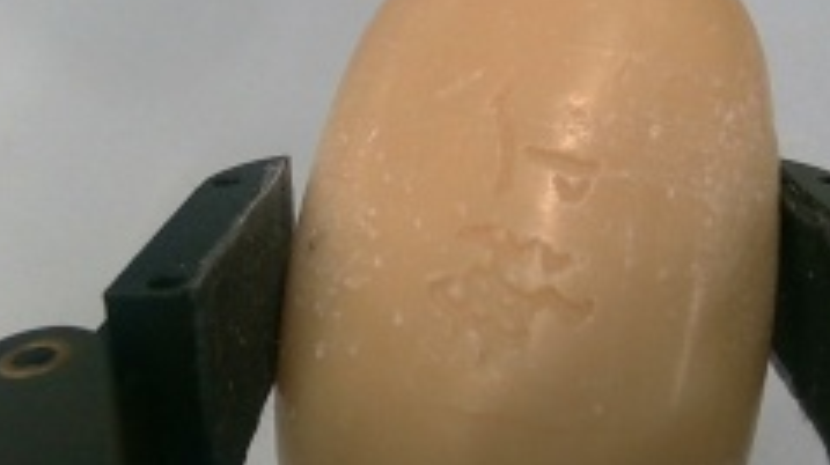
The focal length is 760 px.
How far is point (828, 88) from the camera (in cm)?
17.8
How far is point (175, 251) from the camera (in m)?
0.08
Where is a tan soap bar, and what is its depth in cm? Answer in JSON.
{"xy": [529, 307], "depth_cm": 7.8}
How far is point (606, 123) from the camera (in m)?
0.08
